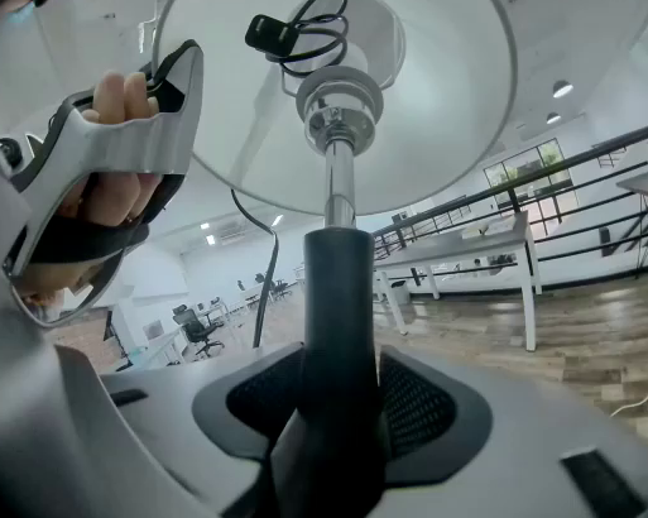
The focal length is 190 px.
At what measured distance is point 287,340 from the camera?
3.06m

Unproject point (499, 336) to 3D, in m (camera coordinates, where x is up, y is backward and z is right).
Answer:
(-0.608, -1.020, 1.269)

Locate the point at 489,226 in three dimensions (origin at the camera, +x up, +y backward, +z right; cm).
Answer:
(21.5, -105.1, 117.4)

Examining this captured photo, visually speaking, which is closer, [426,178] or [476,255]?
[426,178]

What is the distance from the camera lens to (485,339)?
109.4 centimetres

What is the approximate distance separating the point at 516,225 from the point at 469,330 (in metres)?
0.93

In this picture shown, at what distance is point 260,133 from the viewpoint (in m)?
0.14

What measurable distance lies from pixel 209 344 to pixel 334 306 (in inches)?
180.83

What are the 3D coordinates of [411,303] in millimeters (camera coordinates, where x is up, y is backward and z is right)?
(-597, -2285, 1115)

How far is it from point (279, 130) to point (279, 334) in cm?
369.2

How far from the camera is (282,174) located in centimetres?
15.6

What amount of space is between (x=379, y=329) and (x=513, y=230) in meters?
1.69

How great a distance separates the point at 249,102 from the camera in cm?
12.3

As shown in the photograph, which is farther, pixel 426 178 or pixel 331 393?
pixel 426 178

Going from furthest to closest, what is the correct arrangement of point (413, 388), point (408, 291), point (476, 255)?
point (408, 291), point (476, 255), point (413, 388)

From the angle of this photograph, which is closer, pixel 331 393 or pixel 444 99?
pixel 331 393

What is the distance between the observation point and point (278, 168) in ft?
0.50

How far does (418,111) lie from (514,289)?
2131mm

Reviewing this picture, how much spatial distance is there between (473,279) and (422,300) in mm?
674

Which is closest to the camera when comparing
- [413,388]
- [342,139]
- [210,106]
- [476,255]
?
[413,388]

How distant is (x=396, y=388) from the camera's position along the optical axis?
76 millimetres

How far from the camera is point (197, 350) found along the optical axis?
3447 millimetres

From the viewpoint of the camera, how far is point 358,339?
0.279 ft
